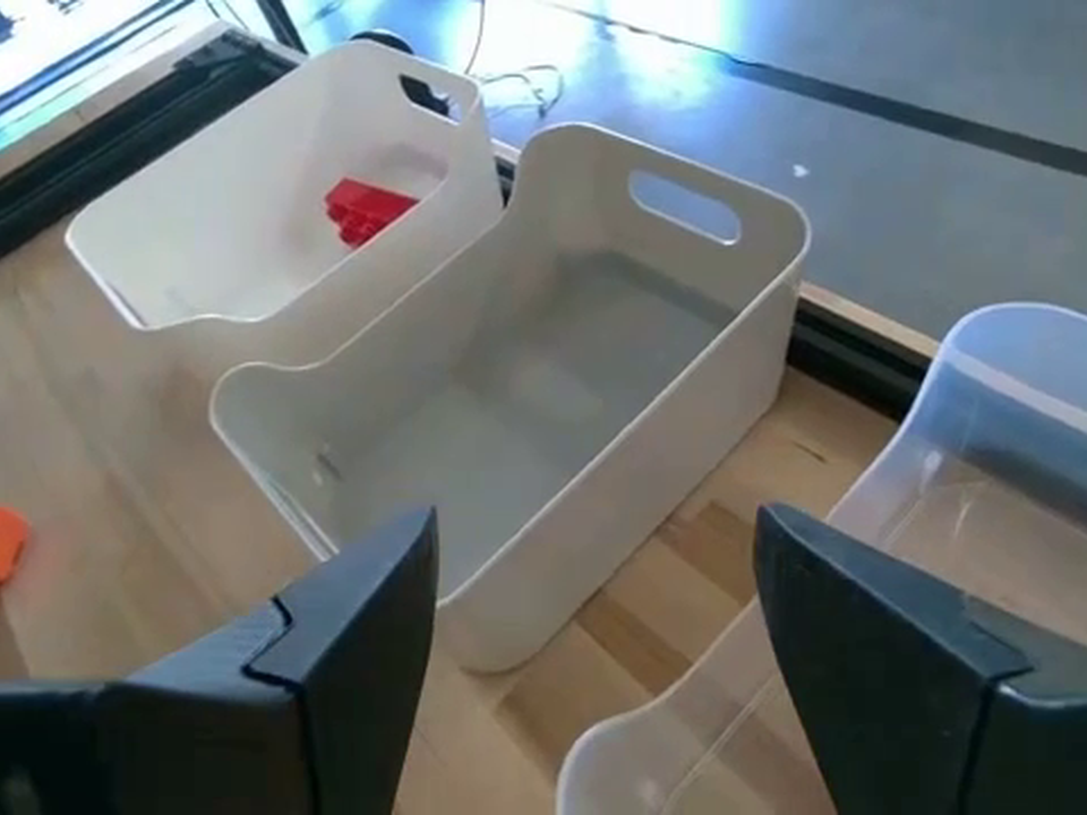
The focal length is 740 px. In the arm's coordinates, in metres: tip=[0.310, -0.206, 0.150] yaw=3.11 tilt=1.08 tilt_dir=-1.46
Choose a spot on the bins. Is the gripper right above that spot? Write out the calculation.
Bins: pixel (589, 569)
Going straight down, the gripper lands at: (697, 789)
Offset right in the picture: about -0.026 m
Offset up in the picture: about 0.065 m
Picture right, in the arm's axes = (cos(yaw), sin(yaw)) = (cos(3.11), sin(3.11)) = (-1.000, 0.032)
Picture up, in the arm's axes = (-sin(yaw), cos(yaw)) = (-0.032, -1.000)
Move = offset right * picture right + offset up * picture up = -0.026 * (-1.000, 0.032) + 0.065 * (-0.032, -1.000) = (0.024, -0.066) m
Goal = tip + move = (0.310, -0.206) + (0.024, -0.066) = (0.334, -0.272) m
Length of the move = sqrt(0.024^2 + (-0.066)^2) = 0.070 m
Lined up (within 0.02 m)? 0.070 >= 0.02, so no
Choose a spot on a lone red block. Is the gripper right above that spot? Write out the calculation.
Lone red block: pixel (367, 209)
Going straight down, the gripper lands at: (697, 789)
Offset right in the picture: about -0.132 m
Offset up in the picture: about 0.277 m
Picture right, in the arm's axes = (cos(yaw), sin(yaw)) = (cos(3.11), sin(3.11)) = (-1.000, 0.032)
Picture up, in the arm's axes = (-sin(yaw), cos(yaw)) = (-0.032, -1.000)
Move = offset right * picture right + offset up * picture up = -0.132 * (-1.000, 0.032) + 0.277 * (-0.032, -1.000) = (0.123, -0.281) m
Goal = tip + move = (0.310, -0.206) + (0.123, -0.281) = (0.433, -0.487) m
Length of the move = sqrt(0.123^2 + (-0.281)^2) = 0.307 m
Lined up (within 0.02 m)? 0.307 >= 0.02, so no
